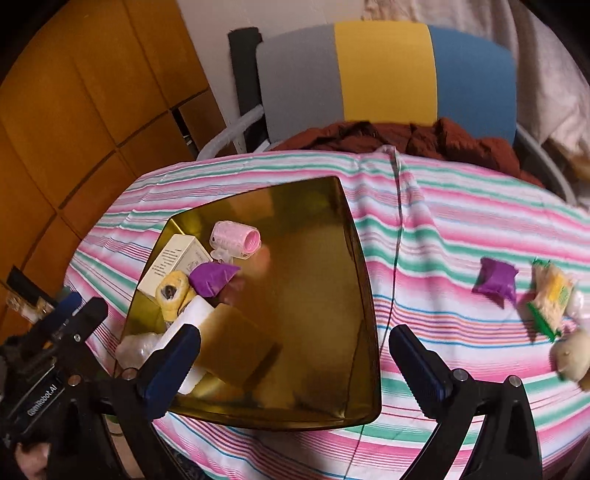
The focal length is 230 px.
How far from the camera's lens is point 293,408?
17.5 centimetres

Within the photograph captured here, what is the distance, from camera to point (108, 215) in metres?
0.60

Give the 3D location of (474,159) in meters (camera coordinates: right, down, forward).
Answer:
(0.409, -0.225, 0.354)

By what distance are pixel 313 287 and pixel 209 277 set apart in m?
0.12

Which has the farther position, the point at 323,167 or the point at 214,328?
the point at 323,167

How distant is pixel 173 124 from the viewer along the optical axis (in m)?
0.93

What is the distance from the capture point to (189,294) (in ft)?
0.70

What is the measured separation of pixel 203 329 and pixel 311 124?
36.97 inches

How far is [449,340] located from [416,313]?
0.05m

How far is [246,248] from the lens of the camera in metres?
0.28

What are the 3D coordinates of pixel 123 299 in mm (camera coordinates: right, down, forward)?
(-306, 73, 318)

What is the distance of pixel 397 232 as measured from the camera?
264 millimetres

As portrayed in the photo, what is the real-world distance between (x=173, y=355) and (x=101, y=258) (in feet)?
1.87

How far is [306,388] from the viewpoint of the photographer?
0.18 metres

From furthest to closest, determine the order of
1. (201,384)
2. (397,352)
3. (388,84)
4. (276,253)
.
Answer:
(388,84) → (276,253) → (201,384) → (397,352)

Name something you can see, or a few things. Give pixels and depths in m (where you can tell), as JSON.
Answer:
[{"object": "pink roller", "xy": [236, 238], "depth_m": 0.280}, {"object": "brown garment", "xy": [424, 139], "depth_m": 0.544}, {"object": "tan sponge", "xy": [236, 343], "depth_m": 0.192}, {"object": "green-edged snack packet", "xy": [551, 299]}, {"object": "gold tray", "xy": [332, 414], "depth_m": 0.164}, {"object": "purple pouch", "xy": [214, 279], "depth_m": 0.254}]

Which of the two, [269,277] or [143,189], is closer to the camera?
[269,277]

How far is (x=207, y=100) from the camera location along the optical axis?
1092 millimetres
